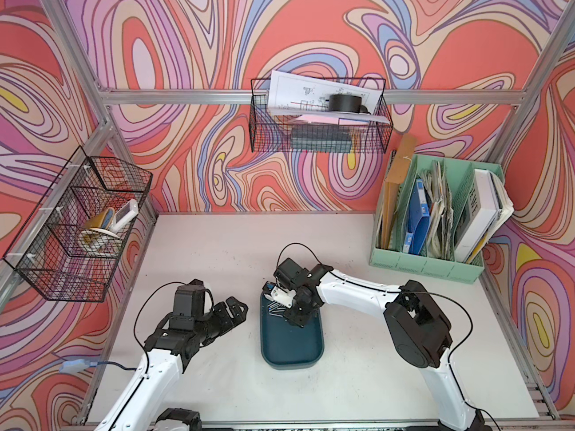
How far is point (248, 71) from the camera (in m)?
0.886
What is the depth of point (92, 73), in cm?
85.4
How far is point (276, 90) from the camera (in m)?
0.862
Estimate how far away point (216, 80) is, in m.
0.901
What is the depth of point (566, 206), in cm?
79.0
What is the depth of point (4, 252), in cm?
58.8
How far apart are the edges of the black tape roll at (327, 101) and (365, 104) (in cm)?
9.6
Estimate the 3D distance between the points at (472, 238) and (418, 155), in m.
0.307
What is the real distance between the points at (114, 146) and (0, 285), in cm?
56.0
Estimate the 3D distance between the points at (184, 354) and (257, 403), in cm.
34.4
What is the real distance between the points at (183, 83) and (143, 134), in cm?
22.3
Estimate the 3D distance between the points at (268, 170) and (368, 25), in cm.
50.7
